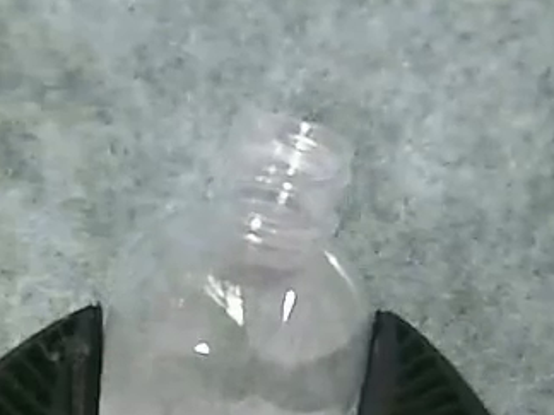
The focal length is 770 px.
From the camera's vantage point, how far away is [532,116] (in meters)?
0.147

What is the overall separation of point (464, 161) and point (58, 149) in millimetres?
75

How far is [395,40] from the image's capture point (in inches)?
5.46

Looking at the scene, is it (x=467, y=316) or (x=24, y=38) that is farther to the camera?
(x=467, y=316)

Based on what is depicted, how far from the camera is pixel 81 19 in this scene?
129mm

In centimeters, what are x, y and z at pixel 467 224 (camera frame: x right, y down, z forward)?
(3.6, 0.3, 15.3)

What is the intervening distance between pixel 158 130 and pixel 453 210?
0.192 feet

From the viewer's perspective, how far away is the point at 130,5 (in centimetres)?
13.0

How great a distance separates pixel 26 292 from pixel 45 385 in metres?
0.041

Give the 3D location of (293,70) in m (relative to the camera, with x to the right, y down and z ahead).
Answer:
(0.003, -0.024, 0.138)

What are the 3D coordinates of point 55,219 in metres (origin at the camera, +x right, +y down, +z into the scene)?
(-0.042, 0.002, 0.142)

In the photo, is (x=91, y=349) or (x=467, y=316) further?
(x=467, y=316)

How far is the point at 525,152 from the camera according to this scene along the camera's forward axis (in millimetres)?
149

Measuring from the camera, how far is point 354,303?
0.486 ft

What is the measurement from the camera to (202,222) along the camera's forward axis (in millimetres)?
139

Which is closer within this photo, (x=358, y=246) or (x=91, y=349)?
(x=91, y=349)

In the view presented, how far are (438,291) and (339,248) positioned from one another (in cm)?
2.4

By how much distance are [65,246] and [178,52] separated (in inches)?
1.69

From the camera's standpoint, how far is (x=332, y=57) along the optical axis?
13.8cm

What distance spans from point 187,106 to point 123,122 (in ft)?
0.039

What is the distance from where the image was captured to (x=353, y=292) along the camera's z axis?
0.148 meters
